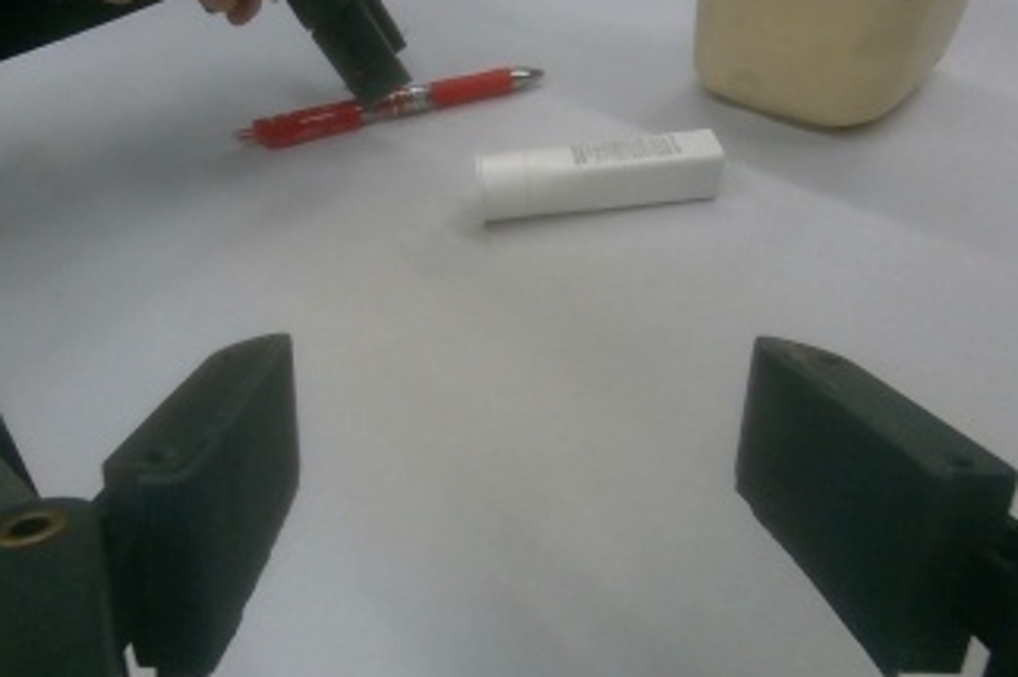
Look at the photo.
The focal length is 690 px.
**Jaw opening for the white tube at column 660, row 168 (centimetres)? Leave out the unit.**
2

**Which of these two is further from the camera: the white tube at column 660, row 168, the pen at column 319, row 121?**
pen

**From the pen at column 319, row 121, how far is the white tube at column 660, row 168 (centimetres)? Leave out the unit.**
16

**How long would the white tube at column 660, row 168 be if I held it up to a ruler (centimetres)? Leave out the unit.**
9

